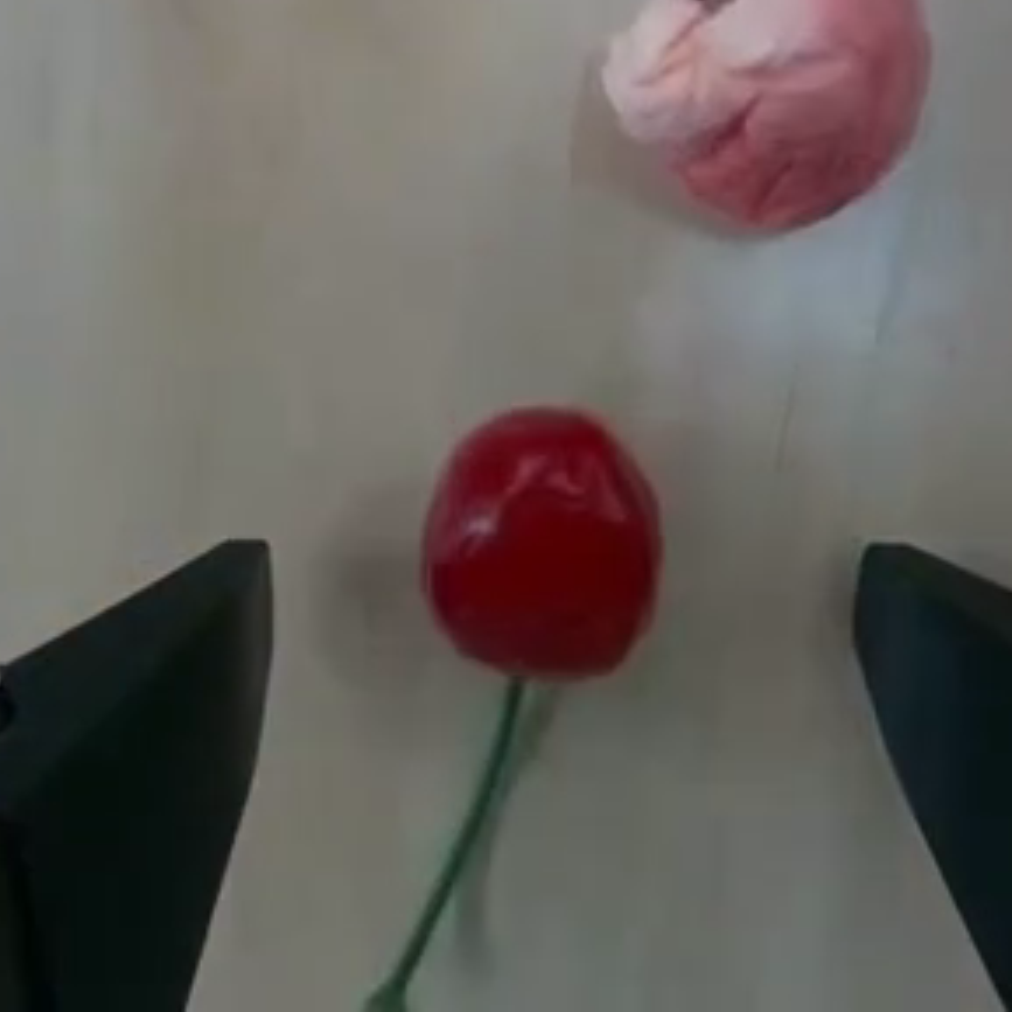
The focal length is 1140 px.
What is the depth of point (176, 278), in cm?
11.6
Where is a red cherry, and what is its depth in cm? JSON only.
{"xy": [544, 541], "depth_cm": 9.7}
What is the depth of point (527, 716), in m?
0.116
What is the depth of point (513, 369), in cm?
11.4
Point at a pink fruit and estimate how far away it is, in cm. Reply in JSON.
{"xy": [775, 57], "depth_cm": 9.1}
